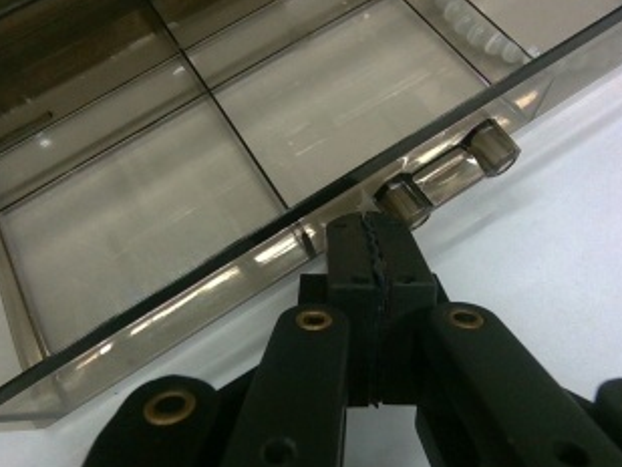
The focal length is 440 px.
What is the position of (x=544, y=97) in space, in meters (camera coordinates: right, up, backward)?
(0.060, 0.035, -0.111)

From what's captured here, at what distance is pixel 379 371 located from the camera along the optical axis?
72mm

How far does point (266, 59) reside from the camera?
14.3 centimetres

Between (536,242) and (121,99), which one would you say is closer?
(536,242)

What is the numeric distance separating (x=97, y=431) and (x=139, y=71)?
4.31 inches

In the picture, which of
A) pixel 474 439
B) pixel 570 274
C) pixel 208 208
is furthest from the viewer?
pixel 208 208

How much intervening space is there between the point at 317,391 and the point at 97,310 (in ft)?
0.282

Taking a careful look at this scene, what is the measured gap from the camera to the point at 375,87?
0.133 metres

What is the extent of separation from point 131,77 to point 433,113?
9.8cm

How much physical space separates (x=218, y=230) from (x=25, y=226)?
6.0 centimetres

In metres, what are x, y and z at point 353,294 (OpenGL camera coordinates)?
(0.007, -0.010, -0.071)

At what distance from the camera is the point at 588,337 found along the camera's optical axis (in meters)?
0.098

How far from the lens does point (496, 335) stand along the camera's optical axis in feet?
0.205

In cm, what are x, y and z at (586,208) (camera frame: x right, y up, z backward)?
(7.1, 0.6, -10.9)

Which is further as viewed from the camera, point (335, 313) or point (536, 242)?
point (536, 242)

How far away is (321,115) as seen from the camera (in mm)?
131

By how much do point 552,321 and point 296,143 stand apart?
8.2 cm

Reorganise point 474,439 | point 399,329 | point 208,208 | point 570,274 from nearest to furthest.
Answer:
point 474,439, point 399,329, point 570,274, point 208,208

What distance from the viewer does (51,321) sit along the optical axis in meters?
0.118

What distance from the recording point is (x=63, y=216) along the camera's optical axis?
0.427 feet

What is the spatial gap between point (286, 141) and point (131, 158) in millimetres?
48

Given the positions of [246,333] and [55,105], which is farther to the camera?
[55,105]

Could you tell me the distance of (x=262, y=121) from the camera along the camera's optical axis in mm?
133
